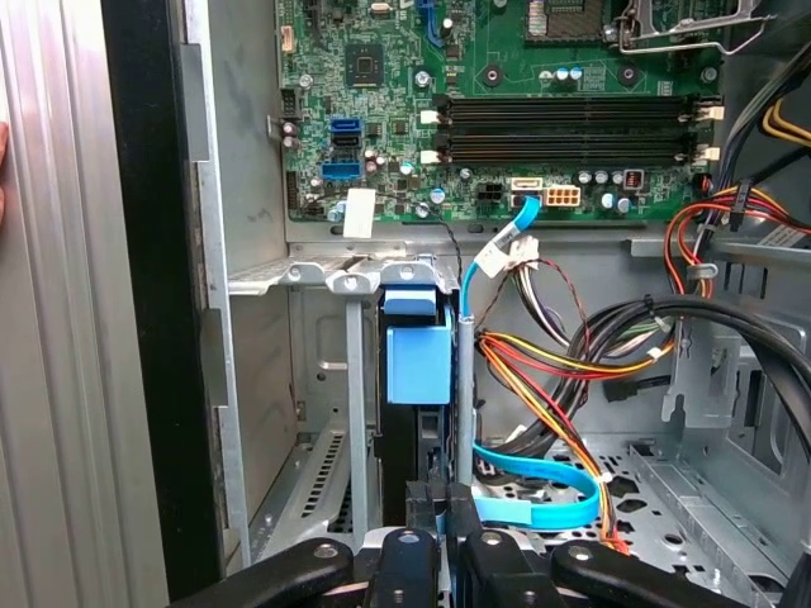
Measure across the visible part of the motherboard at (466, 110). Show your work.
Real span ≈ 23.4 cm
Endpoints: (283, 110), (722, 110)
Span in the image = 722 − 283 = 439 px
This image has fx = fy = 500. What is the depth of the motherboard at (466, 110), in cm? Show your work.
Distance = focal length × real span ÷ span in the image = 500 × 23.4 ÷ 439 = 26.7 cm
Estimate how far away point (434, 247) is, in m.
0.306
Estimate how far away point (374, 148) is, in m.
0.284
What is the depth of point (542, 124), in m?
0.275
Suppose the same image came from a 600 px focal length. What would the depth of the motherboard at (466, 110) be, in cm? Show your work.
Distance = focal length × real span ÷ span in the image = 600 × 23.4 ÷ 439 = 32.0 cm
